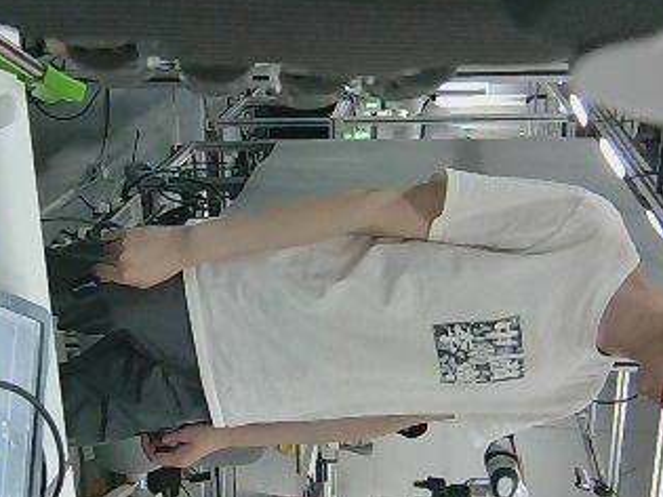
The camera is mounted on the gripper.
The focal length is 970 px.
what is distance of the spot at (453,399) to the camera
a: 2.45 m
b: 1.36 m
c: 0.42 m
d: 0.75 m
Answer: b: 1.36 m
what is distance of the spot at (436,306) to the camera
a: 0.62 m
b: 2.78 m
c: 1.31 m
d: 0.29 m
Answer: c: 1.31 m
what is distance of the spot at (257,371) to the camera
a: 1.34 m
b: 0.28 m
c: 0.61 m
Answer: a: 1.34 m
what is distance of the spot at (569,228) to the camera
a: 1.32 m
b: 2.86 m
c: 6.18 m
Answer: a: 1.32 m
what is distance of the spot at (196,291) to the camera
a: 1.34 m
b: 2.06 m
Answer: a: 1.34 m
